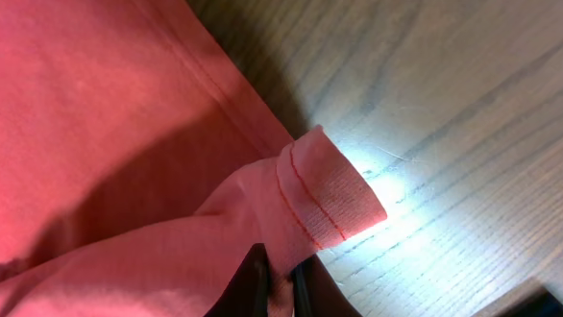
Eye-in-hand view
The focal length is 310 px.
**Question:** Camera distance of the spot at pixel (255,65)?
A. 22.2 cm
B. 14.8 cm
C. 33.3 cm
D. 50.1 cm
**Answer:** B

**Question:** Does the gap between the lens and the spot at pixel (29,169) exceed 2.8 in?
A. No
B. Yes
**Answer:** B

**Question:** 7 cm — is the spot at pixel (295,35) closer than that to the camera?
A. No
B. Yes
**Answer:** A

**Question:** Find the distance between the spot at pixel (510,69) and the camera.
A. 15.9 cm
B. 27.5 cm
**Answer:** A

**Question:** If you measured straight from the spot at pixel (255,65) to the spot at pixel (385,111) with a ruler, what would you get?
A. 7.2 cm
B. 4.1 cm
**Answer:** A

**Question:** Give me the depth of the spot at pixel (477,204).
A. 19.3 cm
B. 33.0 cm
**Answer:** A

